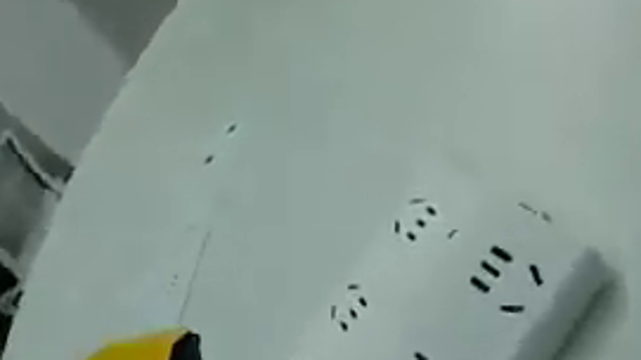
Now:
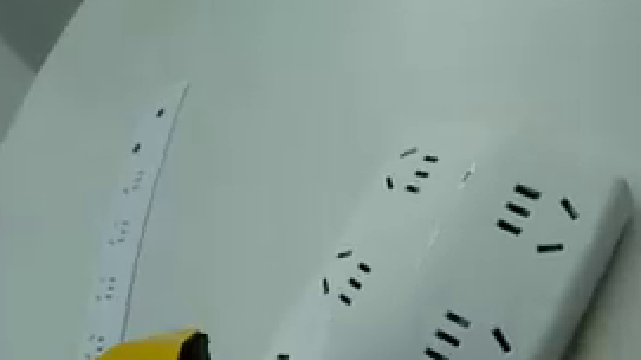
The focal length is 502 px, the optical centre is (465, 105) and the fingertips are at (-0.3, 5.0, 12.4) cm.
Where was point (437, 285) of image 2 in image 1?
[412, 328]
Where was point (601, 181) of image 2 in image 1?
[571, 251]
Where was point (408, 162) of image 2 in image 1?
[414, 209]
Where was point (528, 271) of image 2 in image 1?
[490, 326]
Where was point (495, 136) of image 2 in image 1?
[479, 199]
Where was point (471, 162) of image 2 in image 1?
[458, 221]
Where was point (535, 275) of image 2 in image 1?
[495, 331]
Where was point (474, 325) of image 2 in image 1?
out of view
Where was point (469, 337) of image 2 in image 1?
out of view
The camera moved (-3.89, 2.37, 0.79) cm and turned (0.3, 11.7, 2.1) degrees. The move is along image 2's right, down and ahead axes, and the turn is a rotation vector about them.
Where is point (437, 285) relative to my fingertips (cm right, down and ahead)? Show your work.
Same point in image 1: (412, 328)
Lens distortion: large, but it has little effect on this depth
Corrected for the turn = (412, 328) rotated by (-0.3, -11.7, -2.1) degrees = (313, 344)
Shift in x = 313 − 437 = -124 px
Pixels from centre = 313 − 465 = -152 px
Depth = (focal length × move right − pixels from centre × move ahead) / shift = (502 × (-3.89) − (-152) × 0.79) / (-124) = (-1952.78 − (-120.08)) / (-124) = -1832.7 / (-124) = 14.8 cm
Right of the camera ≈ -0.9 cm
Down from the camera ≈ 5.6 cm
From the fingertips = (right, down, depth) − fingertips = (-0.9, 5.6, 14.8) − (-0.3, 5.0, 12.4) = (-0.6, 0.6, 2.4) cm
If I closed now, would that point be between the fingertips? no
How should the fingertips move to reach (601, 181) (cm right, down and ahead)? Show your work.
Same point in image 1: (571, 251)
Lens distortion: small
Corrected for the turn = (571, 251) rotated by (-0.3, -11.7, -2.1) degrees = (472, 248)
Shift in x = 472 − 601 = -129 px
Pixels from centre = 472 − 465 = 7 px
Depth = (focal length × move right − pixels from centre × move ahead) / shift = (502 × (-3.89) − 7 × 0.79) / (-129) = (-1952.78 − 5.53) / (-129) = -1958.31 / (-129) = 15.2 cm
Right of the camera ≈ 4.3 cm
Down from the camera ≈ 2.4 cm
From the fingertips = (right, down, depth) − fingertips = (4.3, 2.4, 15.2) − (-0.3, 5.0, 12.4) = (4.6, -2.6, 2.8) cm
If I closed now, would that point be between the fingertips? no
